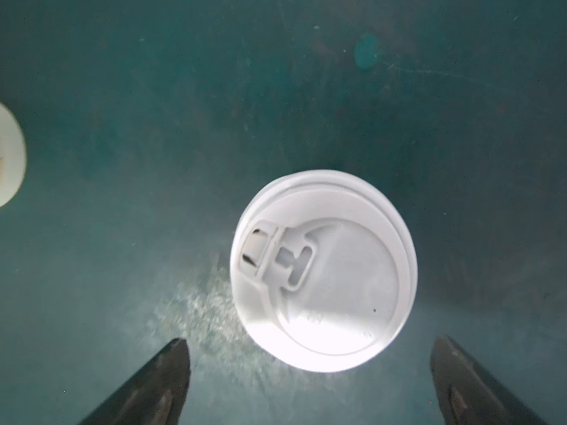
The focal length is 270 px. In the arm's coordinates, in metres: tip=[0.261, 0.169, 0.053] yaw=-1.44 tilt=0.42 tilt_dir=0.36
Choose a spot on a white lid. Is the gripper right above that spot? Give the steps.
White lid: pixel (307, 271)
Spot straight below the gripper: (307, 326)
Gap right in the image ~ -0.001 m
Gap up in the image ~ 0.022 m
Image right, in the arm's axes = (cos(yaw), sin(yaw)) = (cos(-1.44), sin(-1.44)) = (0.130, -0.991)
Image up, in the arm's axes = (-sin(yaw), cos(yaw)) = (0.991, 0.130)
Move = gap right * image right + gap up * image up = -0.001 * (0.130, -0.991) + 0.022 * (0.991, 0.130) = (0.022, 0.004) m
New position = tip + move = (0.261, 0.169) + (0.022, 0.004) = (0.283, 0.173) m
Distance to move = sqrt(0.022**2 + 0.004**2) = 0.022 m
Lined up (within 0.02 m)? 0.022 >= 0.02, so no
